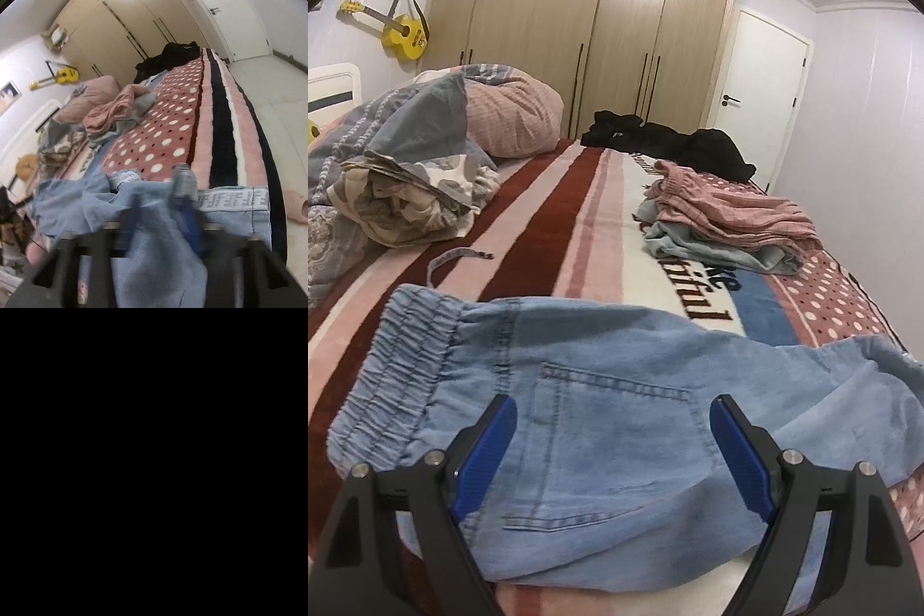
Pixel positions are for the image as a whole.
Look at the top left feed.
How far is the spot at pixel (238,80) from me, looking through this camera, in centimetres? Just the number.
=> 137.1
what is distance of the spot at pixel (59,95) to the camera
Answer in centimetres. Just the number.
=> 189.7
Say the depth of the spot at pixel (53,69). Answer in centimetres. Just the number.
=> 176.2
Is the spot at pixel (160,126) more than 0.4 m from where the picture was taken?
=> No
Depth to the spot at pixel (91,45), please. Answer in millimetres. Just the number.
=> 1690
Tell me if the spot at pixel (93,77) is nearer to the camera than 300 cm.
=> Yes
